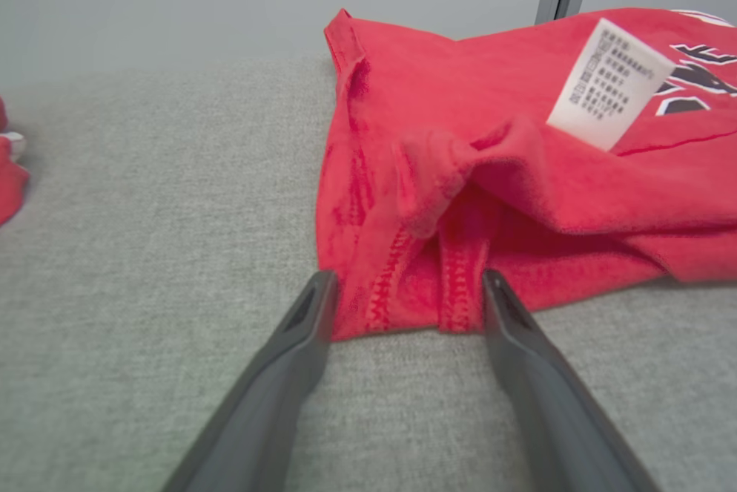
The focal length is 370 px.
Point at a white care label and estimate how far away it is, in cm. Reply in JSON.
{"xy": [620, 71], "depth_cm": 10.5}
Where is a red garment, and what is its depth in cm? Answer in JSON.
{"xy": [735, 191], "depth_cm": 10.3}
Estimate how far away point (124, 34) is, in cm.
46.9
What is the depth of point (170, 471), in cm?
7.8
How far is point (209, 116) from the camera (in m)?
0.175
